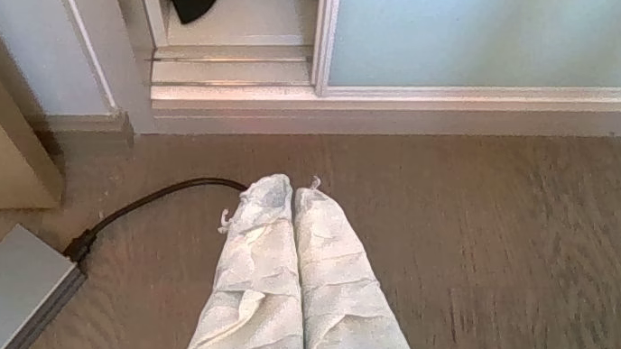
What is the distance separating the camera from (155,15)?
0.796 metres

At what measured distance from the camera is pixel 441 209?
2.701ft

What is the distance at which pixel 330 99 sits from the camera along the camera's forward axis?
81.8 centimetres

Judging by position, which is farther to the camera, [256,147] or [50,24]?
[256,147]

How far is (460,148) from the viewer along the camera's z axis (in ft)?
2.864

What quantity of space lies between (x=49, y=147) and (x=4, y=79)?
0.454 ft

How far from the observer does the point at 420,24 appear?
710 millimetres

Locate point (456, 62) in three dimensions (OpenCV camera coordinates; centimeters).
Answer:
(17.7, -13.7, 77.4)

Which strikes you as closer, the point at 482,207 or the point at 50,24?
the point at 50,24

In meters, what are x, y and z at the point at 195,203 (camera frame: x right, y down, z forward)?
(-0.161, 0.040, 0.799)

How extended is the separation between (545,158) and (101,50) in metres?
0.617

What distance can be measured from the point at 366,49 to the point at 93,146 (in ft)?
1.298

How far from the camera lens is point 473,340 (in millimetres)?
736

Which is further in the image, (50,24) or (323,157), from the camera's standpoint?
(323,157)

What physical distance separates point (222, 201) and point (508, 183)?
1.296ft

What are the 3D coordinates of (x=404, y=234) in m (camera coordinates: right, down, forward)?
(0.122, 0.082, 0.799)

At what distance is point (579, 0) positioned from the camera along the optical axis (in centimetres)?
69.1

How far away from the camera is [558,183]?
856 millimetres

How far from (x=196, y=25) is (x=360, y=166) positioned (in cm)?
31.3

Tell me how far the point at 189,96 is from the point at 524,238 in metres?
0.488

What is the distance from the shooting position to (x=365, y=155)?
33.73 inches
